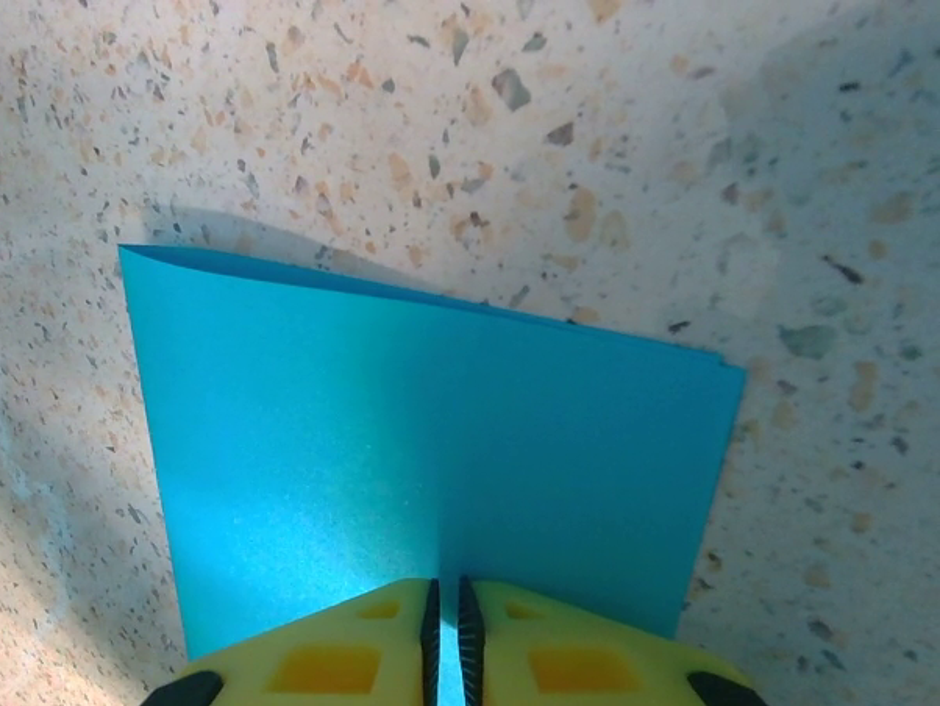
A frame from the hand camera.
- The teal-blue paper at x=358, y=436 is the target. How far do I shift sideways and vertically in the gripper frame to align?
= left by 1.4 centimeters / up by 2.5 centimeters
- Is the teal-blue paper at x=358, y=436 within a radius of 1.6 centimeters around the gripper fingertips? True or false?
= false
